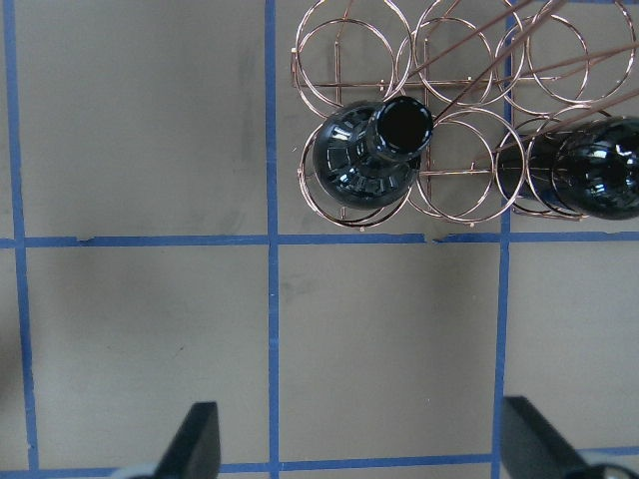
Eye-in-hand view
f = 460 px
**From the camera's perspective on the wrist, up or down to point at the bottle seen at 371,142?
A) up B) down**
A

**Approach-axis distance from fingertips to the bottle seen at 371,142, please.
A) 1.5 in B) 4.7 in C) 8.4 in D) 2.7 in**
D

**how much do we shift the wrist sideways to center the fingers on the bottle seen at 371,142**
0.5 in to the right

